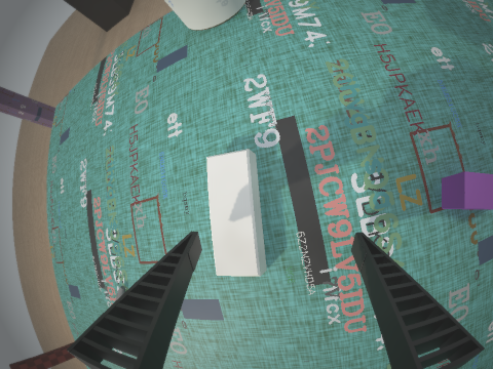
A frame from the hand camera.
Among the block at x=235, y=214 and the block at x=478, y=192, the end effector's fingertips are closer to the block at x=235, y=214.
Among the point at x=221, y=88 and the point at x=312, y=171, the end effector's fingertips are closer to the point at x=312, y=171.
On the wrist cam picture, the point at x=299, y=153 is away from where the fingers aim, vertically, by 3.5 cm up.
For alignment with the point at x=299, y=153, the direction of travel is right.
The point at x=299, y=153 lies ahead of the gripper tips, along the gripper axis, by 4.9 cm.
